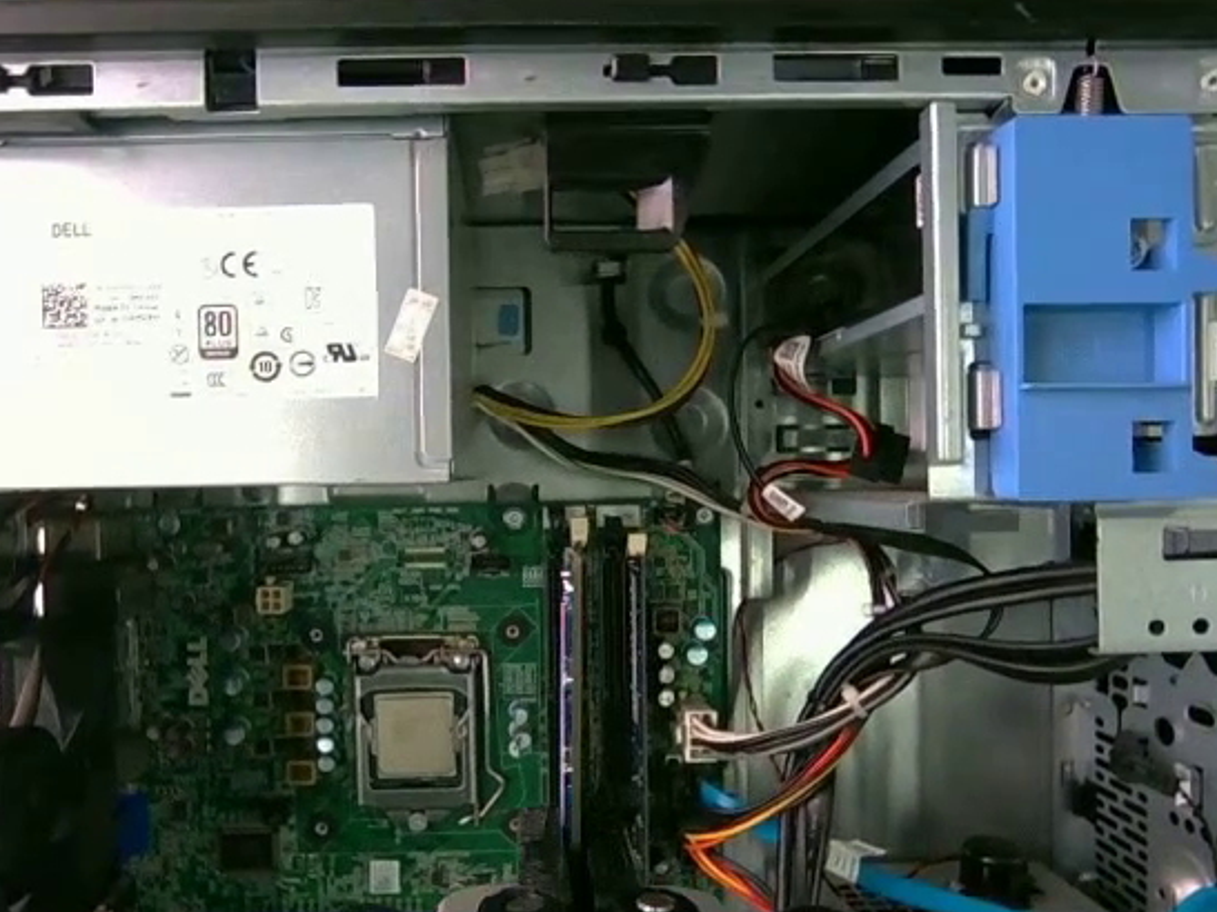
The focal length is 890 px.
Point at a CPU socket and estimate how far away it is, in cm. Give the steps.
Pixel: (414, 681)
Opposite edges: (417, 637), (417, 808)
Apparent size = 808 - 637 = 171 px
True size ≈ 6.5 cm
Depth = focal length × true size / apparent size = 890 × 6.5 / 171 = 33.8 cm
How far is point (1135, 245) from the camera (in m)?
0.185
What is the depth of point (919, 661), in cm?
27.9
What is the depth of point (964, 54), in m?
0.185
